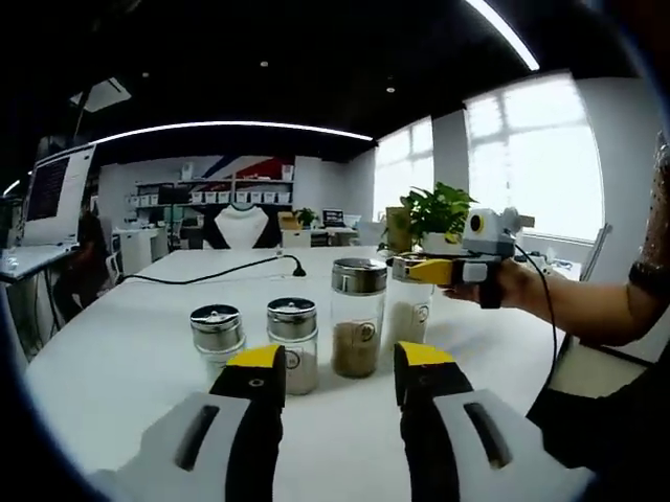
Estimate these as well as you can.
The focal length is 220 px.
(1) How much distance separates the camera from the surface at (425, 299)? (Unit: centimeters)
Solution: roughly 24.0cm
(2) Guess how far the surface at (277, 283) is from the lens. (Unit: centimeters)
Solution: roughly 54.2cm
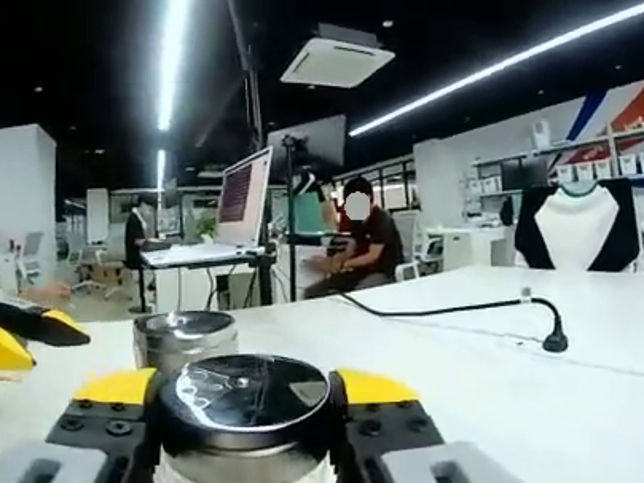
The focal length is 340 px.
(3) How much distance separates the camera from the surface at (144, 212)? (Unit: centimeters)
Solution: roughly 358.3cm
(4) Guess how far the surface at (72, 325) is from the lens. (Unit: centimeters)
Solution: roughly 20.9cm
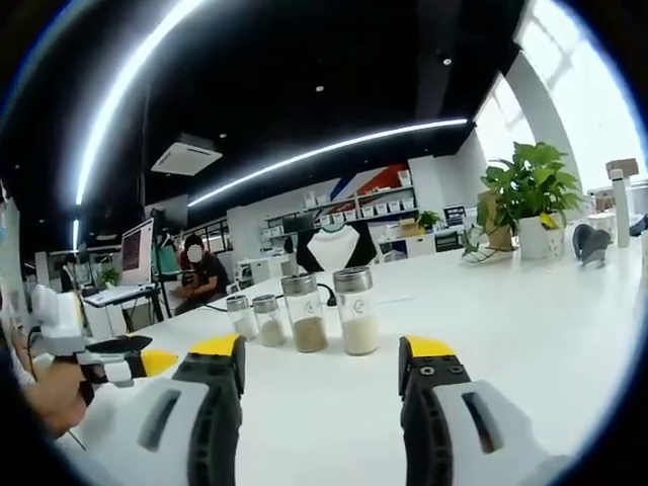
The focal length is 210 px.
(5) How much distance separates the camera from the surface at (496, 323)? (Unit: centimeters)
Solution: roughly 22.9cm
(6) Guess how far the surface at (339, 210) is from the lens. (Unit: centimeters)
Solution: roughly 540.2cm
